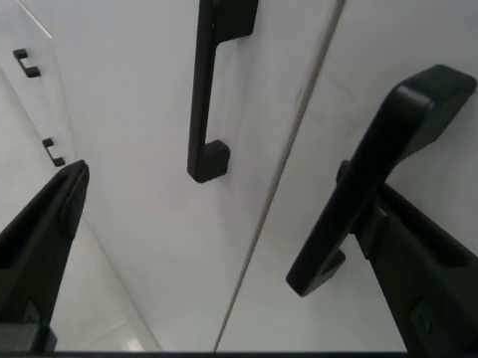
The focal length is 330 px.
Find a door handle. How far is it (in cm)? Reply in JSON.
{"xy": [422, 104], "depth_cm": 7.0}
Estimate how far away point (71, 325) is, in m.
0.678
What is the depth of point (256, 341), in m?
0.235
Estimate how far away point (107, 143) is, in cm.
38.6
